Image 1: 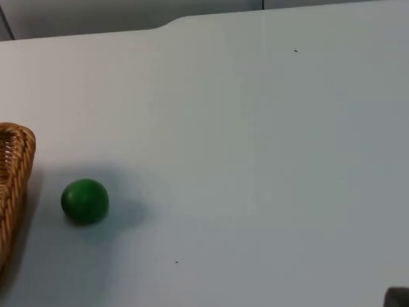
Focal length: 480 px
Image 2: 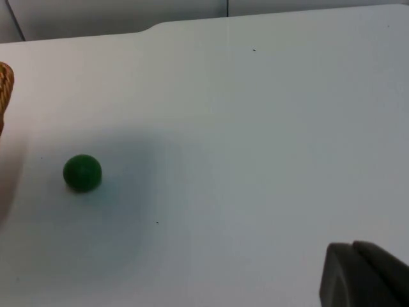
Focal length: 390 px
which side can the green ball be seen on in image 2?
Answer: left
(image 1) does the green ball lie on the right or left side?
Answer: left
